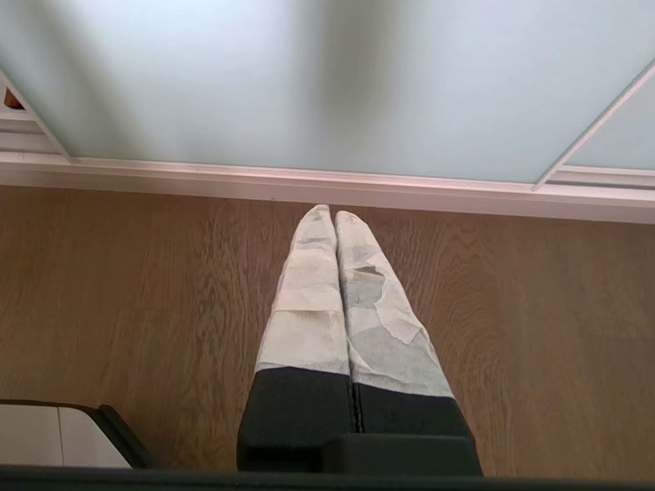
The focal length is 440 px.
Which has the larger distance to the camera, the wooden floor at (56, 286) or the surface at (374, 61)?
The wooden floor at (56, 286)
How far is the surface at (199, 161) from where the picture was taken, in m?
0.751 meters
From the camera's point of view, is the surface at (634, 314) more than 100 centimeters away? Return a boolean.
False
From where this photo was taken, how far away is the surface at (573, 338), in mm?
794 millimeters
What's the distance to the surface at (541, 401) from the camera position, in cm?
74.8 centimeters
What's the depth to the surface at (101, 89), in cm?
59.1 centimeters
